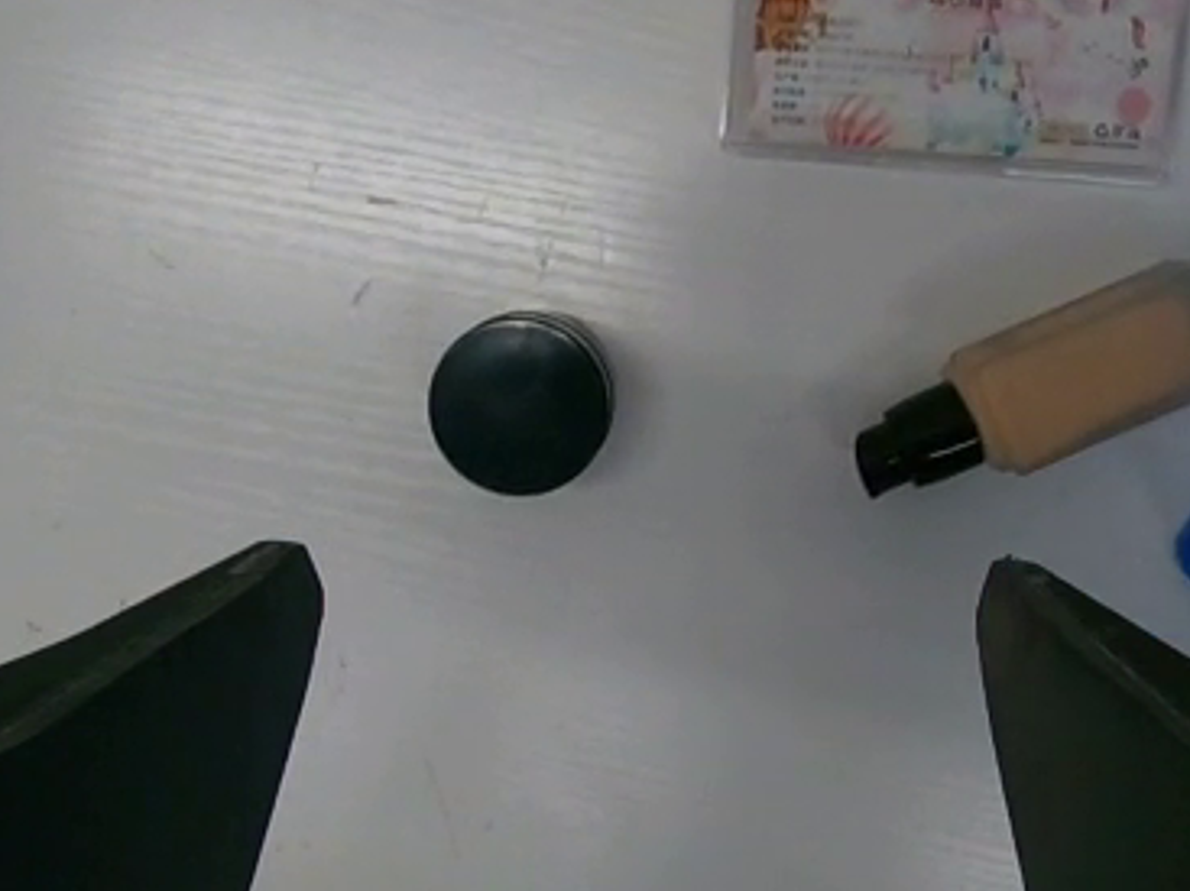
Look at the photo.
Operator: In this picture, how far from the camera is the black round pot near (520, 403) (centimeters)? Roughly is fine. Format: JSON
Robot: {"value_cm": 31}
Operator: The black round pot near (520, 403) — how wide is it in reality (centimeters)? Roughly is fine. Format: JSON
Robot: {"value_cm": 5}
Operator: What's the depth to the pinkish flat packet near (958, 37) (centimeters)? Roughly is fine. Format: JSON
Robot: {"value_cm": 33}
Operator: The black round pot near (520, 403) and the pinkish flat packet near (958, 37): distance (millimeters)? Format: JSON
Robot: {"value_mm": 147}
